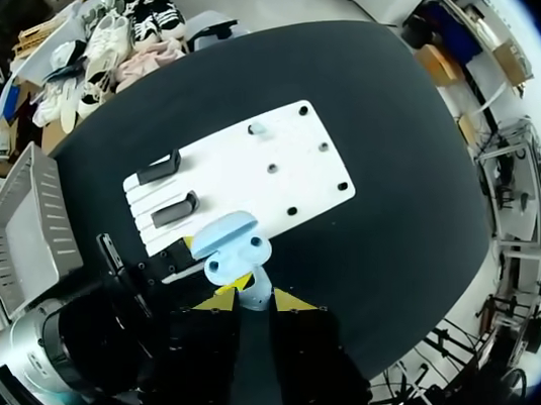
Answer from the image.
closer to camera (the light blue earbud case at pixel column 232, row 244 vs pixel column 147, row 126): the light blue earbud case at pixel column 232, row 244
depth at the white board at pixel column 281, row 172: 0.278 m
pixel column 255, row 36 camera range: 0.305 m
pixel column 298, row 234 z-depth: 0.282 m
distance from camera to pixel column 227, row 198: 0.268 m
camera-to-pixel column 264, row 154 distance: 0.278 m
